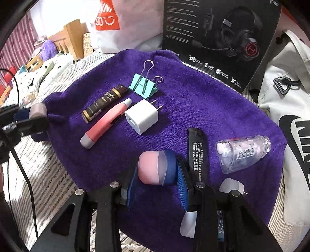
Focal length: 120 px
Prompt: between the spot at pixel (80,87) and the spot at pixel (203,156) which is further from camera
Response: The spot at pixel (80,87).

Prompt: between the spot at pixel (229,106) and the flat black bar at (194,151) which is further from camera
Response: The spot at pixel (229,106).

Prompt: between the spot at pixel (195,76) and the spot at pixel (133,180) which is further from camera
Response: The spot at pixel (195,76).

Prompt: between the spot at pixel (74,104) and the spot at pixel (214,194) which is further from camera
Response: The spot at pixel (74,104).

Prompt: Could you tell me how far apart the spot at pixel (133,180) and the flat black bar at (194,151) really are?
Response: 69 mm.

